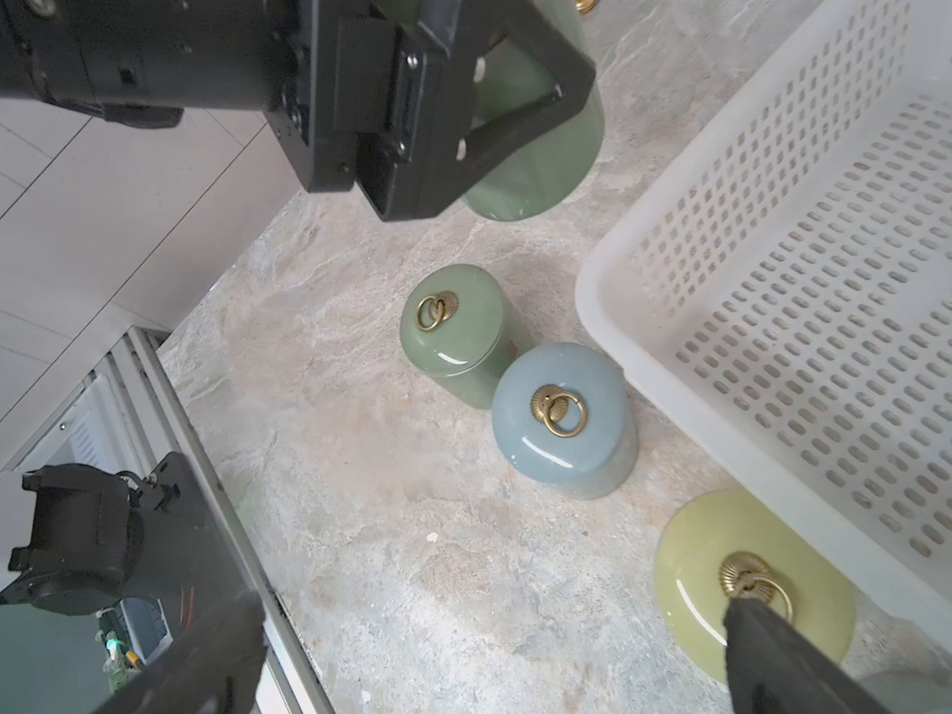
end effector to the green canister at (539, 166) axial: 140mm.
the yellow-green canister at (703, 578) fingertip range: 168mm.
left/right shift for the green canister at (539, 166): 18mm to the right.
